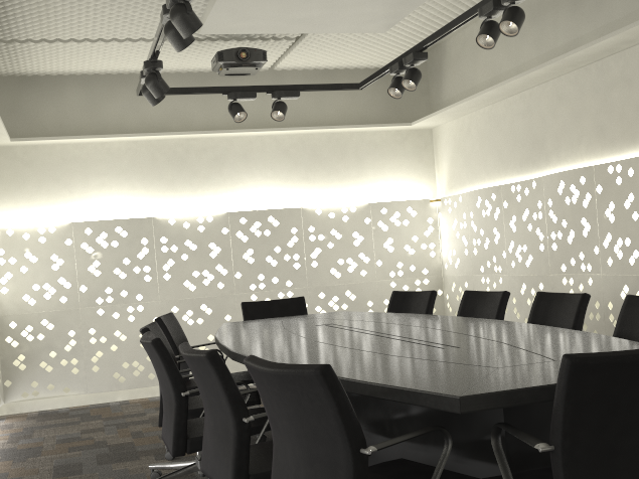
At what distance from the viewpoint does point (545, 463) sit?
242cm

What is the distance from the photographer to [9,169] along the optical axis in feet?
22.4

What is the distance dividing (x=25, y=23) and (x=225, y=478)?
360 centimetres

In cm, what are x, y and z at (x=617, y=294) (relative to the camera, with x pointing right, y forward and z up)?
(172, 511, -32)

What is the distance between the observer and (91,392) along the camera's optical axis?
6.77 meters

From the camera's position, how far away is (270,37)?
614 centimetres

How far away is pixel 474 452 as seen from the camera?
251 cm

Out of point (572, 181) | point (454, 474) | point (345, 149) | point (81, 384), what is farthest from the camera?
point (345, 149)

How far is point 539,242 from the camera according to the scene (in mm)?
5949

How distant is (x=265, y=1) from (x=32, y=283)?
3548 millimetres

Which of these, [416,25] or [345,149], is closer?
[416,25]

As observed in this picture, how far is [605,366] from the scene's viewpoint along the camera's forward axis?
1.88 metres

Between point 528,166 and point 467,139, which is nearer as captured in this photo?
point 528,166

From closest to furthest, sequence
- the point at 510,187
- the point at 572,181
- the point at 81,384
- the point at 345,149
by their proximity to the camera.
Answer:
the point at 572,181, the point at 510,187, the point at 81,384, the point at 345,149

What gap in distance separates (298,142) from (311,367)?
17.9 feet

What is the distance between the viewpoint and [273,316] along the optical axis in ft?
18.5

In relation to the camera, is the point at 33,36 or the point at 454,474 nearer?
the point at 454,474

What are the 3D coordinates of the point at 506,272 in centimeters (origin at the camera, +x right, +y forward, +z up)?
(136, 645, -24)

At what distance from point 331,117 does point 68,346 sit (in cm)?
281

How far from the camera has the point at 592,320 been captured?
541 centimetres

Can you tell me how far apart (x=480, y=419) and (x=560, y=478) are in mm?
550

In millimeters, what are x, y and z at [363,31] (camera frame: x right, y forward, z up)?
(232, 4704, 1081)

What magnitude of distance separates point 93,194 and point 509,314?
3.30 meters
